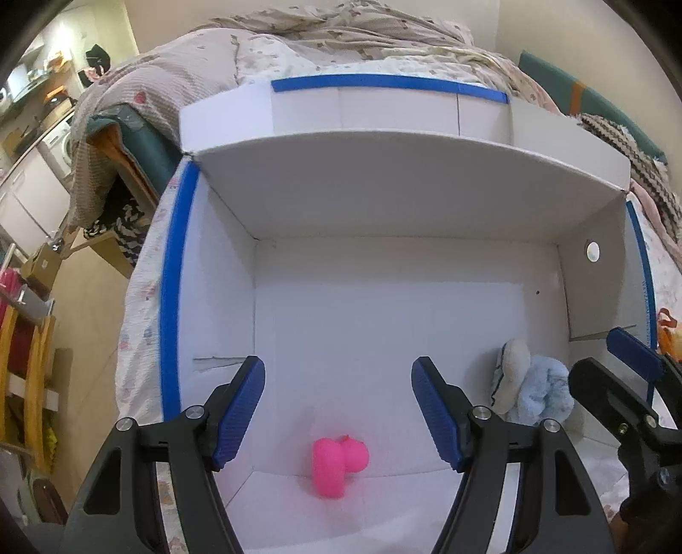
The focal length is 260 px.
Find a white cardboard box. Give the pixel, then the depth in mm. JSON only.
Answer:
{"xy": [212, 264], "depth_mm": 148}

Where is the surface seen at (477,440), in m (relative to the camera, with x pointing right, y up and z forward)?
(0.042, -0.046, 0.062)

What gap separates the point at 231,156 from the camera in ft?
0.396

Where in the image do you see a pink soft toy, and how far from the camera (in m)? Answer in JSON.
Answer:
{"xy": [337, 466], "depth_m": 0.155}

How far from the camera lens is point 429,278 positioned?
22.1cm

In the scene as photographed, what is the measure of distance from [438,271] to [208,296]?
0.608 feet

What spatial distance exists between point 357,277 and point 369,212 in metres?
0.058

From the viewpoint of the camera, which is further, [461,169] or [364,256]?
[364,256]

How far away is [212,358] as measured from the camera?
0.462 ft

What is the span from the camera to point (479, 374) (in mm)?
199

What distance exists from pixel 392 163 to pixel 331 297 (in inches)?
4.82

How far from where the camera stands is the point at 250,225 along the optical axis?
204 mm

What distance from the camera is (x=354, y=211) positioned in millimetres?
189

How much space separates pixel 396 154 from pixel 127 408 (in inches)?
13.81

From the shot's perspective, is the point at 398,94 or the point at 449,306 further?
the point at 398,94

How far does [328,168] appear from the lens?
139 mm

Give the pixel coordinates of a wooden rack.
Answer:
[33, 363]

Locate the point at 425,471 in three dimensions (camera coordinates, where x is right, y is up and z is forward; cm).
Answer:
(7.6, -15.8, 18.0)

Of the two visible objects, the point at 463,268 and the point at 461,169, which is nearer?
the point at 461,169

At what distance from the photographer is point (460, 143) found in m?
0.112
